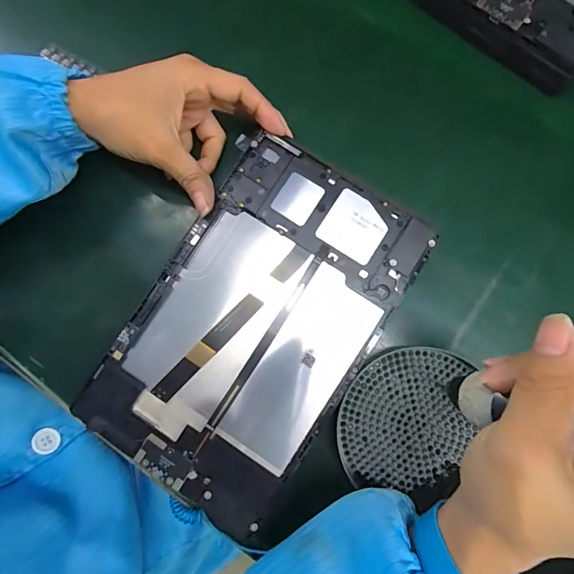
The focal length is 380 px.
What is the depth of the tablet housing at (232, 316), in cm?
26.1
